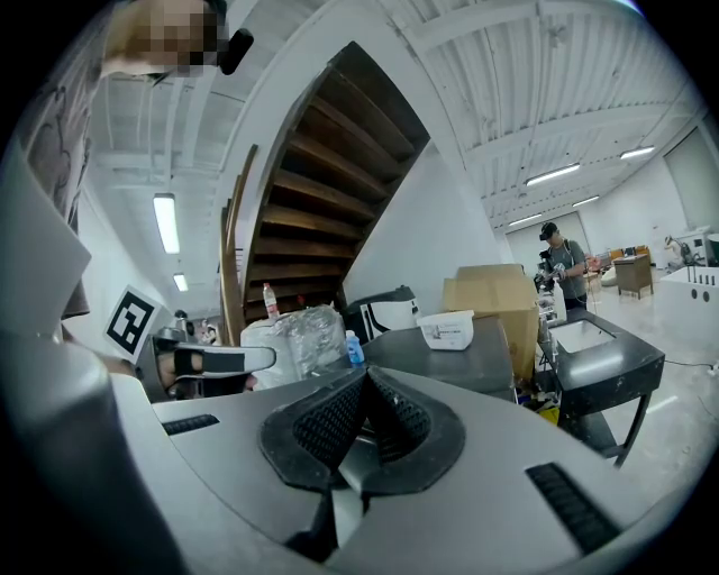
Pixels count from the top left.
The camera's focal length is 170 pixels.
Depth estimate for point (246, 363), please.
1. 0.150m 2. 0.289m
1. 0.150m

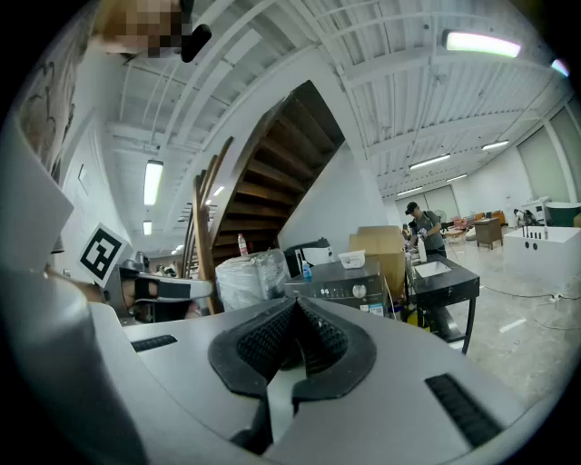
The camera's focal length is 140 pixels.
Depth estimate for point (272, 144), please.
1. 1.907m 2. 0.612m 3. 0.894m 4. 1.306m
4. 1.306m

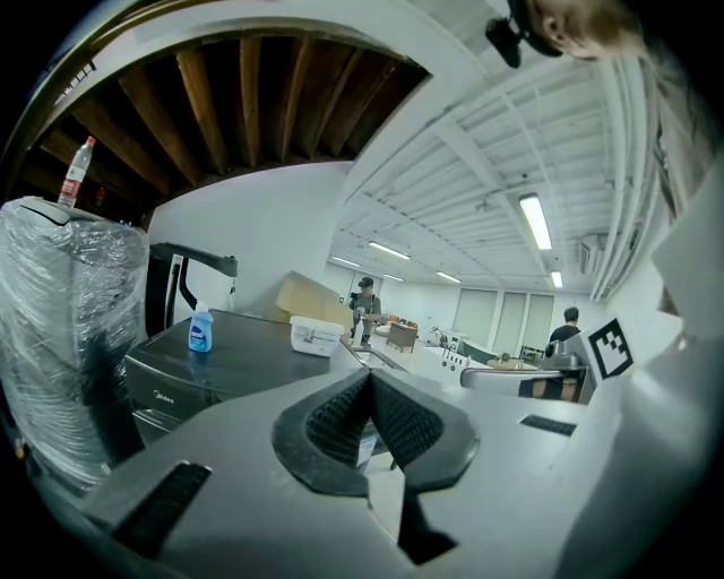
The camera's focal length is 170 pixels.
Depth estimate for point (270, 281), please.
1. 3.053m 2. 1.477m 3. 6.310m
2. 1.477m

